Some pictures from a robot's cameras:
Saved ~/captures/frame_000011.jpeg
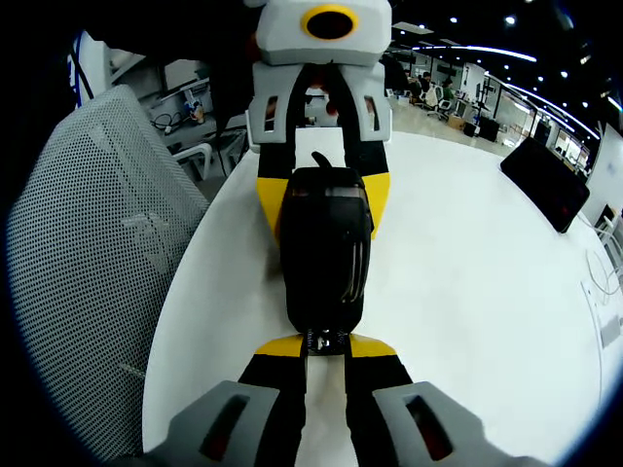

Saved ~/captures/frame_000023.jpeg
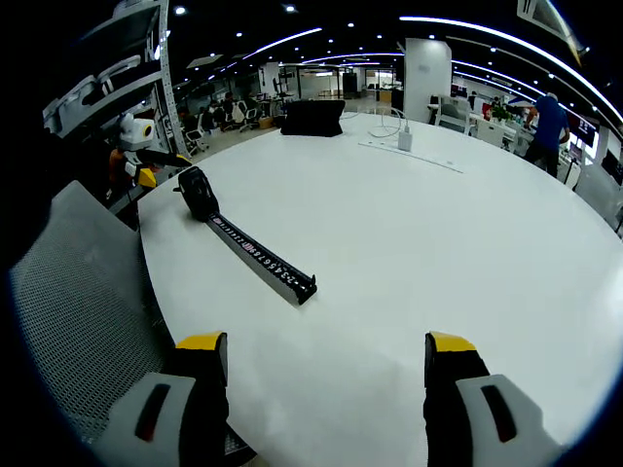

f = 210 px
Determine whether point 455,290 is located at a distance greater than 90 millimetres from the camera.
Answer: Yes
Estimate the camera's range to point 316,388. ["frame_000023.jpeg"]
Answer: About 130 millimetres
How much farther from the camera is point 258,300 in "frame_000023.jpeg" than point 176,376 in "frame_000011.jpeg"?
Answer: 100 millimetres
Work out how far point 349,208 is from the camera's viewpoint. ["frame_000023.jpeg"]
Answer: About 300 millimetres
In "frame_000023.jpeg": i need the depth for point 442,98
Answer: About 2039 millimetres
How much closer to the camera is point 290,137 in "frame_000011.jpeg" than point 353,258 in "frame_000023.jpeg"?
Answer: 111 millimetres
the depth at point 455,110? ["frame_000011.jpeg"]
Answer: About 3182 millimetres
